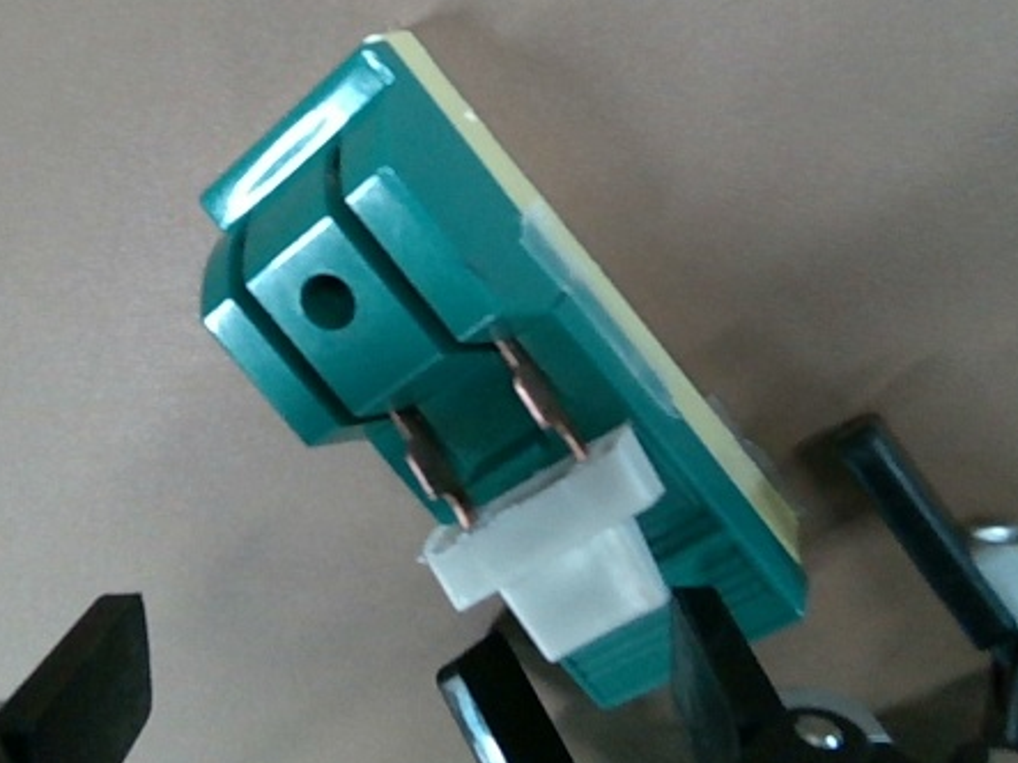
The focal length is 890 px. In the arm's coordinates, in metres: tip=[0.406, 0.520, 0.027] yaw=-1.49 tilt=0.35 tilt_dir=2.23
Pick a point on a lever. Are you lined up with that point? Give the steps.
Lever: at (557, 566)
Going straight down, the gripper lands at: (455, 524)
Error right in the image ≈ 0.030 m
Error up in the image ≈ 0.025 m, ignoring height (the point only appears below the landing spot because of the viewpoint)
Image right, in the arm's axes = (cos(yaw), sin(yaw)) = (cos(-1.49), sin(-1.49)) = (0.081, -0.997)
Image up, in the arm's axes = (-sin(yaw), cos(yaw)) = (0.997, 0.081)
Move = error right × image right + error up × image up = 0.030 × (0.081, -0.997) + 0.025 × (0.997, 0.081) = (0.027, -0.028) m
Target = tip + move = (0.406, 0.520) + (0.027, -0.028) = (0.433, 0.492) m
Length of the move = √(0.027² + (-0.028)²) = 0.039 m
Lined up (within 0.02 m)? 0.039 ≥ 0.02, so no
